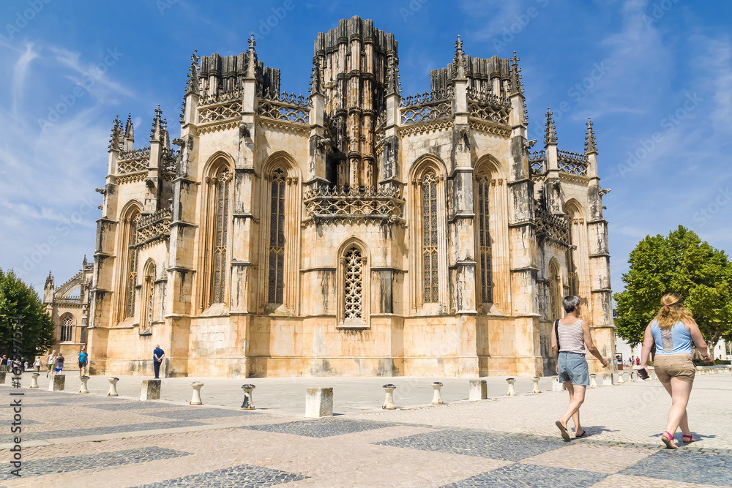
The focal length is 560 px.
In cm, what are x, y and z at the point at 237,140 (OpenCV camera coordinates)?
(-682, -552, 2945)

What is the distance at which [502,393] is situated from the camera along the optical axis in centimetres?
1686

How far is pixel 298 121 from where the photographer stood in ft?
99.9

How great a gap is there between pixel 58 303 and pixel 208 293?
5159 cm

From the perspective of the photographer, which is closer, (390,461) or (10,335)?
(390,461)

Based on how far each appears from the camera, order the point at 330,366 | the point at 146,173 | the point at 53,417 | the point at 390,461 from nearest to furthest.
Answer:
1. the point at 390,461
2. the point at 53,417
3. the point at 330,366
4. the point at 146,173

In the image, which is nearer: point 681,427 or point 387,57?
point 681,427

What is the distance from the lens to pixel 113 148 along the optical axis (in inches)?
1516

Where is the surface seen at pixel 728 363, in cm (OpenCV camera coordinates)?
(3039, 1006, 4650)

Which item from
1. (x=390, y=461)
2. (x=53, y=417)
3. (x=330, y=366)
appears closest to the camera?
(x=390, y=461)

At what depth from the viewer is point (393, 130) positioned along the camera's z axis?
3011 cm

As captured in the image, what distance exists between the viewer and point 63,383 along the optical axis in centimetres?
1936

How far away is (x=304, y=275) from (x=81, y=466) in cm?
2225

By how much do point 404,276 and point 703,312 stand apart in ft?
75.4

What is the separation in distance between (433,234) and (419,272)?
7.13 ft

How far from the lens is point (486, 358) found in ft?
89.0

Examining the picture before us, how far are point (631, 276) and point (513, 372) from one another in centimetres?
1913

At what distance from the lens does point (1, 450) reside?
720 cm

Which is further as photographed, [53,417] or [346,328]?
[346,328]

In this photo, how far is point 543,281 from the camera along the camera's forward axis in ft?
102

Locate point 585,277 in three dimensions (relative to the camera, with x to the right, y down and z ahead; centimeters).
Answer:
(1510, 231, 3809)

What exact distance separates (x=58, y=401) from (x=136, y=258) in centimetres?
2344

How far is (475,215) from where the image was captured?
2838cm
